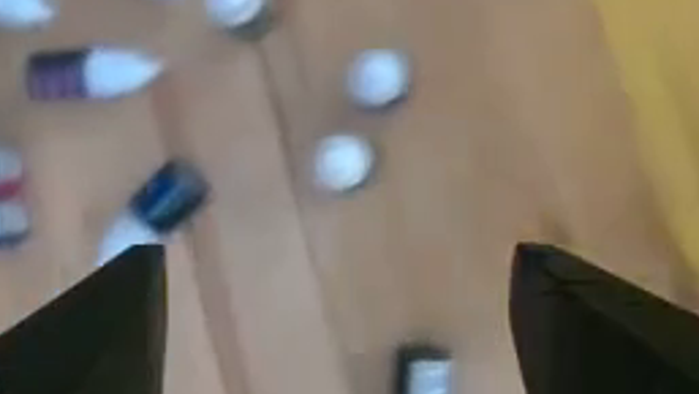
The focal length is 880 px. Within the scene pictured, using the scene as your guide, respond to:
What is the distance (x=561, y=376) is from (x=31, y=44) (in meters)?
0.283

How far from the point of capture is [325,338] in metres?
0.319

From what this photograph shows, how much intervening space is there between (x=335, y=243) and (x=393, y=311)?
3.1cm

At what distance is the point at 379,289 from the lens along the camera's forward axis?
1.041ft

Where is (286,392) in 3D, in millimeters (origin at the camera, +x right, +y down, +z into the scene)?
(-23, 69, 320)

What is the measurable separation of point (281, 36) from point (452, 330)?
12.1 cm

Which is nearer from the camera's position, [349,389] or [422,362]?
[422,362]

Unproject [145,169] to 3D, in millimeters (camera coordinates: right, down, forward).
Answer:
(-76, -10, 325)

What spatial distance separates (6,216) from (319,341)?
0.123 metres

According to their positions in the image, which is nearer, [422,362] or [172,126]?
[422,362]

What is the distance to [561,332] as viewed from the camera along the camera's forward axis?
3.90 inches

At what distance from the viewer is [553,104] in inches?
12.31

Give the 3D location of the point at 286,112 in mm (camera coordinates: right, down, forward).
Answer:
(-23, -31, 321)

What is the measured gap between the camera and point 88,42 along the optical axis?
0.328m

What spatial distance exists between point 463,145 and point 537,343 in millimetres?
212

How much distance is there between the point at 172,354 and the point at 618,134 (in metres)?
0.176

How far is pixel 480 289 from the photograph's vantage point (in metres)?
0.314

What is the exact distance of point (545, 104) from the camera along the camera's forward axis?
12.31 inches

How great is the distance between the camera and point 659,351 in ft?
0.269

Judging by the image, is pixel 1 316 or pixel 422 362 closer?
pixel 422 362

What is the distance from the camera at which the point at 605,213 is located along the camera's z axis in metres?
0.311
